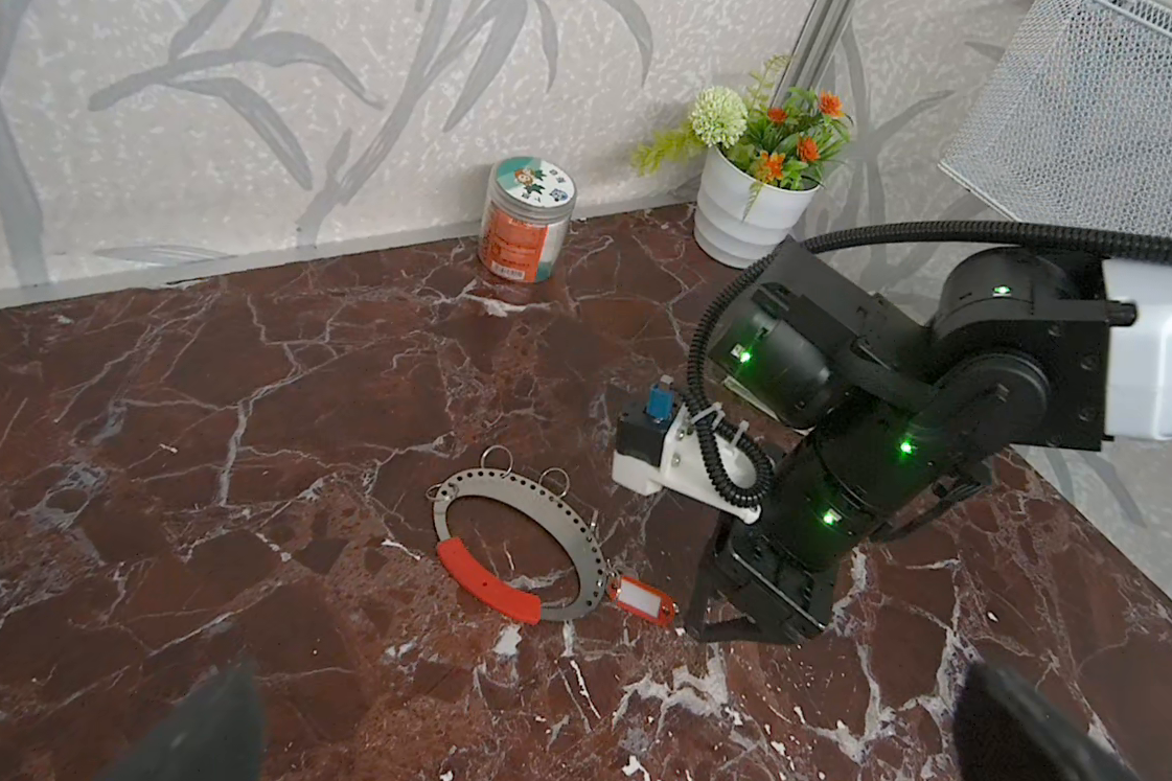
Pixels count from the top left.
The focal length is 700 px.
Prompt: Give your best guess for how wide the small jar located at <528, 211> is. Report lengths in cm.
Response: 7.7 cm

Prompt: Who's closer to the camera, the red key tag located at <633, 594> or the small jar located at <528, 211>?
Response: the red key tag

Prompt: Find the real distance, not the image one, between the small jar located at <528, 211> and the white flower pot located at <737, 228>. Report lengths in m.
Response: 0.251 m

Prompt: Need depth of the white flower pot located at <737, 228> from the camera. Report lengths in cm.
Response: 77.4 cm

